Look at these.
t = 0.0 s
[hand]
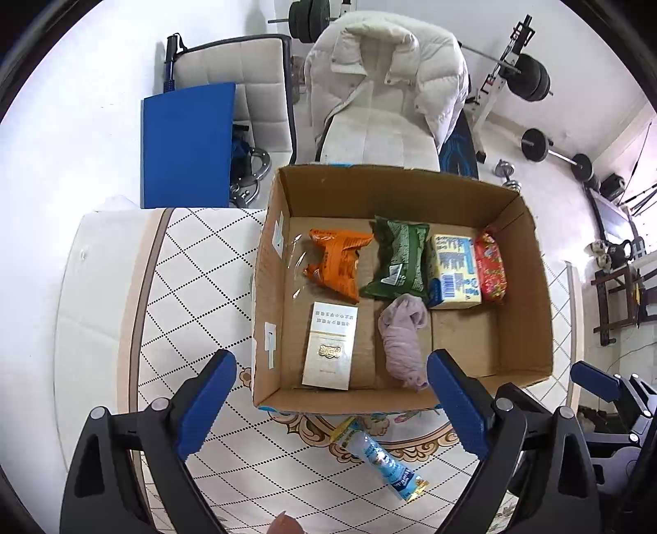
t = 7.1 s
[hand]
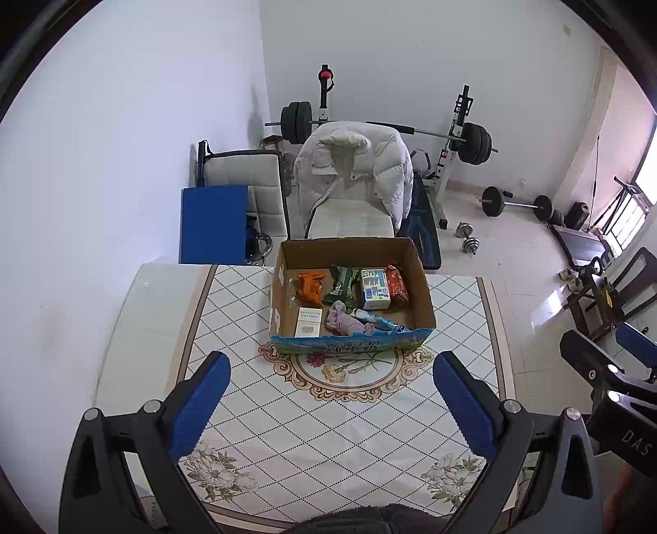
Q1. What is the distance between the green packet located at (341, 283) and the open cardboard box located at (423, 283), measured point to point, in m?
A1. approx. 0.200 m

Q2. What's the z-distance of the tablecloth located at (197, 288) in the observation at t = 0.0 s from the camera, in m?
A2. approx. 0.345 m

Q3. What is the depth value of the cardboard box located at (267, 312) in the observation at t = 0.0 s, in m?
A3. approx. 0.264 m

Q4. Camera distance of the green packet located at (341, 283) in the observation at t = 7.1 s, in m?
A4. approx. 0.626 m

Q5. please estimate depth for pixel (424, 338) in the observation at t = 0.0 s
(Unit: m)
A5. approx. 0.323 m

